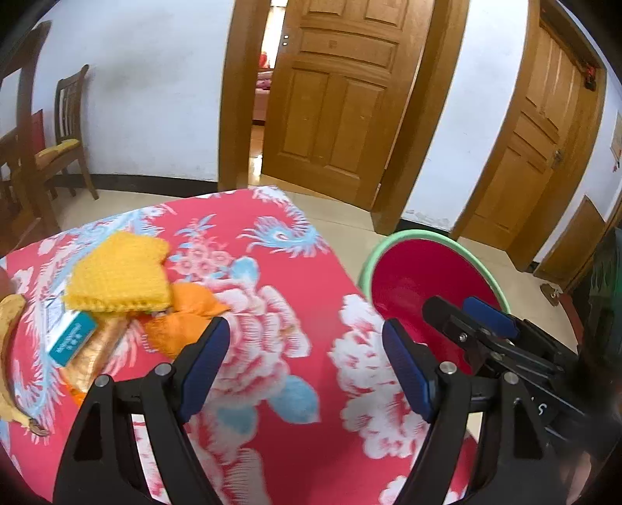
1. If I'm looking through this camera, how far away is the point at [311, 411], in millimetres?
Maybe 141 millimetres.
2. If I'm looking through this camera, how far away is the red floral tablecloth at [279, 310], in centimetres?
19.9 centimetres, roughly.
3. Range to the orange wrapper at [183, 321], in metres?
Depth: 0.144 metres.
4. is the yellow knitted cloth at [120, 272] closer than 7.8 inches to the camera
Yep
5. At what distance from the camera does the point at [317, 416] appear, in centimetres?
Its depth is about 13.8 centimetres.
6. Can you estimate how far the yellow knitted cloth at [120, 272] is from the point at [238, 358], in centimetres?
Just about 10.8 centimetres.
